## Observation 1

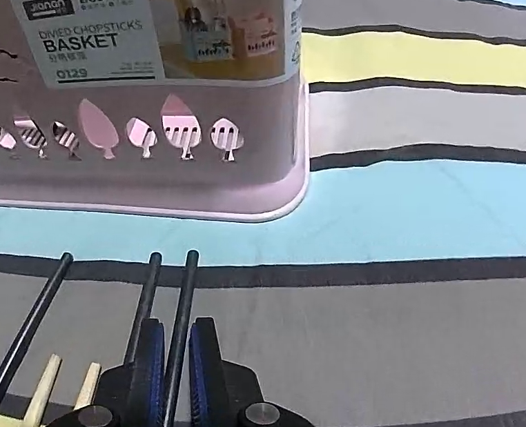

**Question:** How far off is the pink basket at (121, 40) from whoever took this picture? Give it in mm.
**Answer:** Roughly 99 millimetres from the viewpoint.

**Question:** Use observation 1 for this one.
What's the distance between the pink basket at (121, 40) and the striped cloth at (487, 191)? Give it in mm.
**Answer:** Approximately 138 millimetres.

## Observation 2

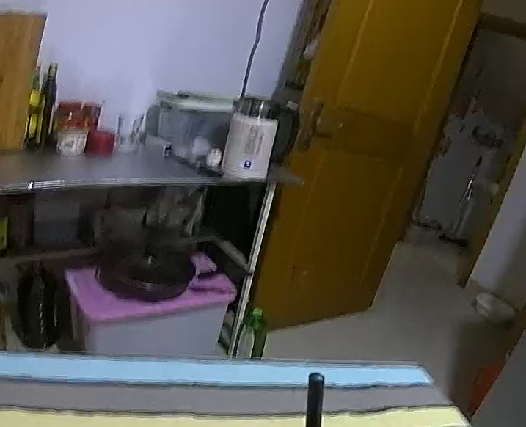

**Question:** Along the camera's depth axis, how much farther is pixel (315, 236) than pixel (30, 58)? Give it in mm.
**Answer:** Depth difference is 610 millimetres.

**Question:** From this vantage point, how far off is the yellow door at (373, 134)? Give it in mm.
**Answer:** Looks like 1760 millimetres.

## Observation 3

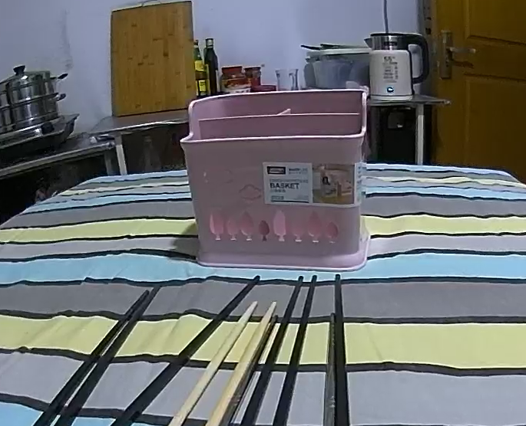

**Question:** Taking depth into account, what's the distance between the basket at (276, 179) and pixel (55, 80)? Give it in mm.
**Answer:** Estimated: 1389 millimetres.

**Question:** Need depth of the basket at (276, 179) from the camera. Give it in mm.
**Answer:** 368 millimetres or so.

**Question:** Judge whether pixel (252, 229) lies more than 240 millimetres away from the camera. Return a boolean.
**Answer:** true

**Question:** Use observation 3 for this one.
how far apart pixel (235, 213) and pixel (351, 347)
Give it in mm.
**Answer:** About 160 millimetres.

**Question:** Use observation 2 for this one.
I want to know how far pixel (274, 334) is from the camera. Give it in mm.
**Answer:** The camera is 1874 millimetres from pixel (274, 334).

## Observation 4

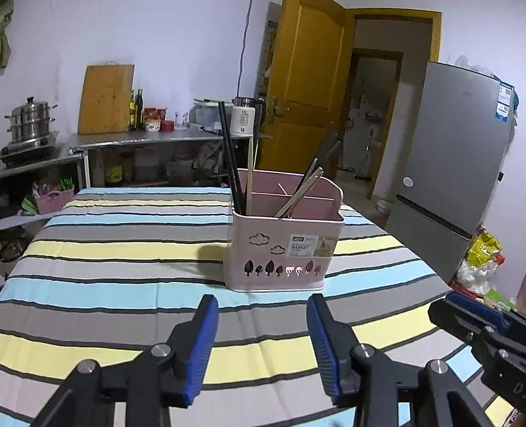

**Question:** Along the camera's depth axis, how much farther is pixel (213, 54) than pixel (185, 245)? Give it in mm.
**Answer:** It's 1156 millimetres farther away.

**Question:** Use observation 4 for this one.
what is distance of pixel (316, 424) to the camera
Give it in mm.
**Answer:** Close to 173 millimetres.

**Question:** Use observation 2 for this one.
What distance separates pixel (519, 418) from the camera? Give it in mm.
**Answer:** Roughly 1060 millimetres from the viewpoint.

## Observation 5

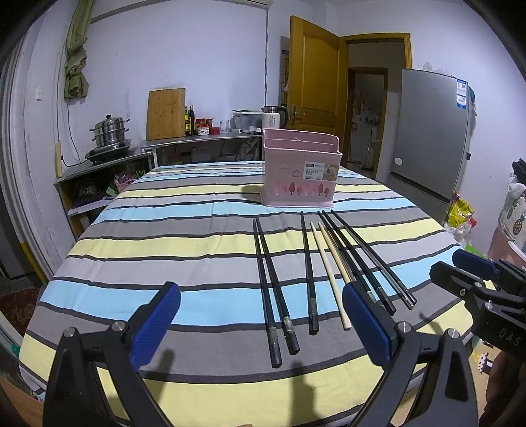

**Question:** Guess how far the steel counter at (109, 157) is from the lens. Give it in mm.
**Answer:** It's about 964 millimetres away.

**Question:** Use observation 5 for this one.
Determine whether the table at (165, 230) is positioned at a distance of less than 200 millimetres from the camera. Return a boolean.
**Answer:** false

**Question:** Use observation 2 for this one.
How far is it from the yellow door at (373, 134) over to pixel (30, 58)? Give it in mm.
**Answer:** It's about 1268 millimetres.

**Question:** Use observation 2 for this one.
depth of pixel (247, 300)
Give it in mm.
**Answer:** The depth is 1583 millimetres.

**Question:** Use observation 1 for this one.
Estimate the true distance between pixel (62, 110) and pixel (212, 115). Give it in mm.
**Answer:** Around 47 millimetres.

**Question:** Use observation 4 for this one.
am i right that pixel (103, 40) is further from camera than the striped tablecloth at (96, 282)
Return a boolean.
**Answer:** true

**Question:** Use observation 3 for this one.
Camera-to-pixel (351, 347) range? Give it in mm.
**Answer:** Close to 273 millimetres.

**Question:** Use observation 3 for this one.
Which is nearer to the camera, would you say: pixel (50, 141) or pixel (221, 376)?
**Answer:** It's pixel (221, 376).

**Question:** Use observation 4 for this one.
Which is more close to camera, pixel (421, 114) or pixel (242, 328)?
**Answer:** It's pixel (242, 328).

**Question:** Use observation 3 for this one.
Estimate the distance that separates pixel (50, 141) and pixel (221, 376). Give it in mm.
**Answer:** Roughly 1301 millimetres.

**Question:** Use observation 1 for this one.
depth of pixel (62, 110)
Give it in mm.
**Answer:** 119 millimetres from the camera.

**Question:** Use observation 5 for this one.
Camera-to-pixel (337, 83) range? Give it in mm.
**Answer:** Its depth is about 1627 millimetres.

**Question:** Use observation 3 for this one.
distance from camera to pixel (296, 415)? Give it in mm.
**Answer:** I'd say 223 millimetres.

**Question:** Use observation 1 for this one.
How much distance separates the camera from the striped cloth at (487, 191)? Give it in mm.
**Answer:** It's about 149 millimetres away.

